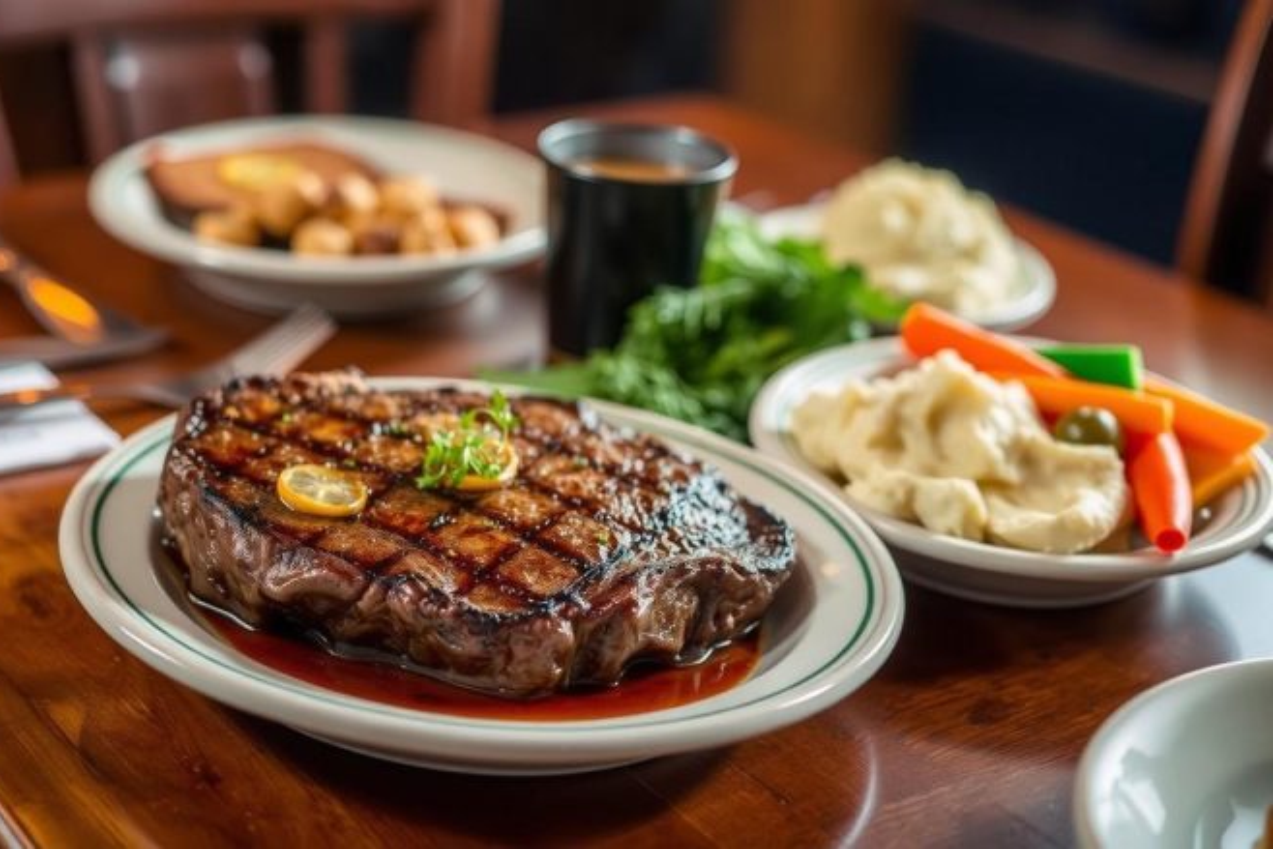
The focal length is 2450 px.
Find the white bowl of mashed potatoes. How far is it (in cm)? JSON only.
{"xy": [927, 244], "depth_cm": 125.7}
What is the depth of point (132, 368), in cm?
113.1
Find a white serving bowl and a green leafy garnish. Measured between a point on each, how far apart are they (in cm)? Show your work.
White serving bowl: at (331, 275), depth ≈ 117.0 cm
Green leafy garnish: at (724, 329), depth ≈ 117.2 cm
Gap across the image ≈ 18.9 cm
Depth gap = 117.2 − 117.0 = 0.2 cm
Distance = √(gap across the image² + depth gap²) = √(18.9² + 0.2²) = 18.9 cm
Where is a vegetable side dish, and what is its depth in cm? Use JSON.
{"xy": [1008, 451], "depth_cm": 98.6}
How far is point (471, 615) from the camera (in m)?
0.847
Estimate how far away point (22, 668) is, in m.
0.895
